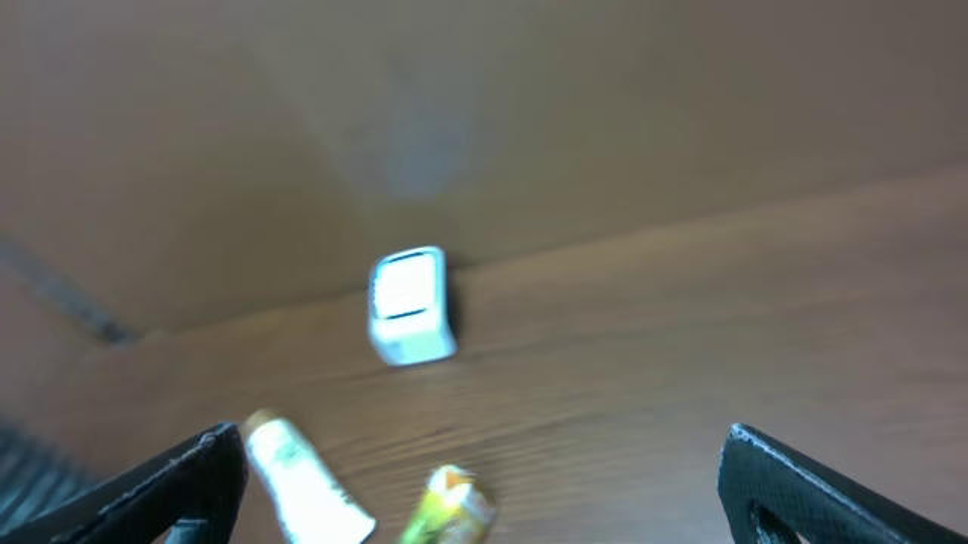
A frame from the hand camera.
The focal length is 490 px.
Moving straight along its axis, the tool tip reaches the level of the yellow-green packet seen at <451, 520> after 20.4 centimetres.
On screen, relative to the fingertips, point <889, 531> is lower.
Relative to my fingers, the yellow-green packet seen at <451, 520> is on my left.
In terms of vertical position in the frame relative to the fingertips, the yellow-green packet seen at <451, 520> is further down.
